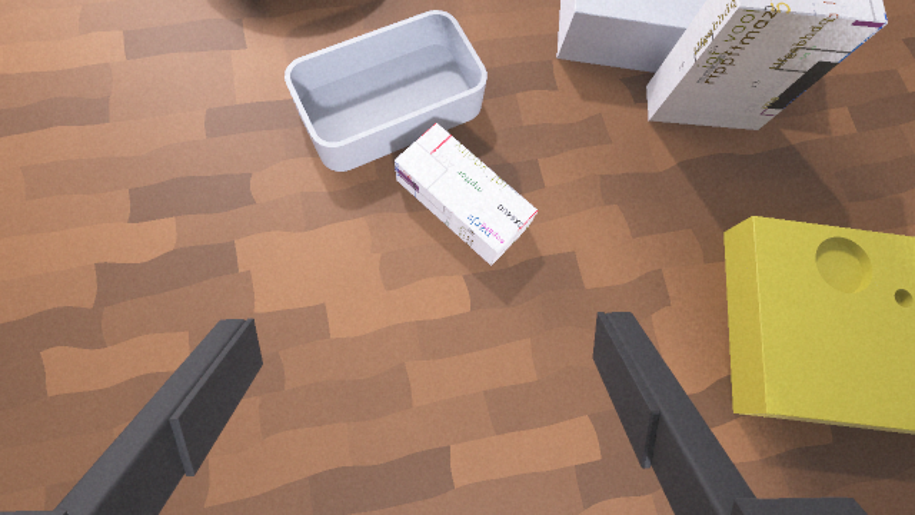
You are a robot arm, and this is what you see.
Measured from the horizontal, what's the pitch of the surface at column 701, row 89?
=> 90 deg
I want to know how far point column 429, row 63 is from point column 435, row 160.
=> 97 mm
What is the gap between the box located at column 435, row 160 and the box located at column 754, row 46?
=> 126 mm
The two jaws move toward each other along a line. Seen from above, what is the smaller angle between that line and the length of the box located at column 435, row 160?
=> 44 deg
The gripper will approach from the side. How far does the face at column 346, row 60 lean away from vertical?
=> 0 deg
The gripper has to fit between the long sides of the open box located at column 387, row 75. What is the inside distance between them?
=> 64 mm
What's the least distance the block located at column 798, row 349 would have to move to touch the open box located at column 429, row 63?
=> 190 mm
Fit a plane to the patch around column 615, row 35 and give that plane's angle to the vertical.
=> 0 deg
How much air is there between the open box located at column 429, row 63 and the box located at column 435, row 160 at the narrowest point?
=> 8 mm
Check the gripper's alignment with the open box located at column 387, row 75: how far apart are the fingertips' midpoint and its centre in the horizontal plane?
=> 189 mm
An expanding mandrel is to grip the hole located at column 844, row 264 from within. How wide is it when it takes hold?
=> 37 mm
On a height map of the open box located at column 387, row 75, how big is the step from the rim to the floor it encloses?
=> 30 mm
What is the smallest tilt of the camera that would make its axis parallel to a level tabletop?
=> 73 deg
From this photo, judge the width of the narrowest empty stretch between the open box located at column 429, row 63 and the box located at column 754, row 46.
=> 124 mm
